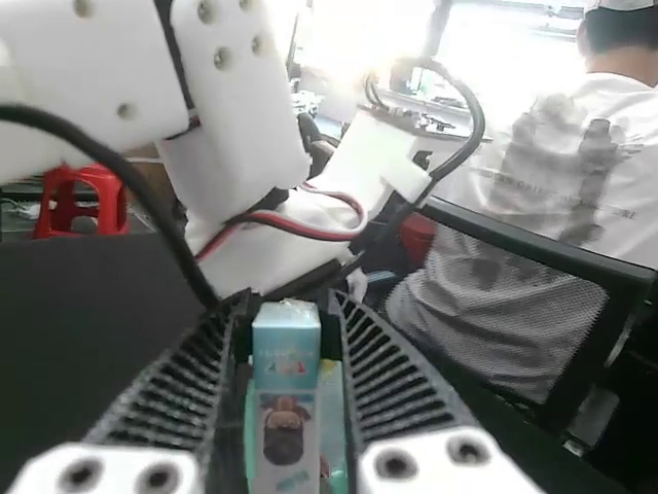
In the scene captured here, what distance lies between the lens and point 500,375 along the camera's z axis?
28.80 inches

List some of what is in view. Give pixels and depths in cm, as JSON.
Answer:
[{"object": "small light-blue box", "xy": [285, 345], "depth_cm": 12.3}]

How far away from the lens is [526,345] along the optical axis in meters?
0.697

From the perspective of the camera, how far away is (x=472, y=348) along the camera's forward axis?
0.761 m

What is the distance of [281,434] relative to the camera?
127mm

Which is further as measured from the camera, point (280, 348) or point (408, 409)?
point (280, 348)

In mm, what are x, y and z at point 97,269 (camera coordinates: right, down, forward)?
(-285, 35, 588)

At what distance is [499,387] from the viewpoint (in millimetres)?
736

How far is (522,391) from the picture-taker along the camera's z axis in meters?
0.712

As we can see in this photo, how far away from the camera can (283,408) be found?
0.412 feet

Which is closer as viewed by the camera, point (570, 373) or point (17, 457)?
point (17, 457)

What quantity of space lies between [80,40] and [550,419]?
29.83 inches

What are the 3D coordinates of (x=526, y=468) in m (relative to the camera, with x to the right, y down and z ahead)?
(0.191, 0.214, 0.439)

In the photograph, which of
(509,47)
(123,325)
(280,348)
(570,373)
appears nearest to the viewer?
(280,348)

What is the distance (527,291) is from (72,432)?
23.49 inches

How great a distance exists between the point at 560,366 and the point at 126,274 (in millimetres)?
608

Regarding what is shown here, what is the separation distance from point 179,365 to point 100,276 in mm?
531

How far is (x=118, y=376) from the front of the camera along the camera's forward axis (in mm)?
420
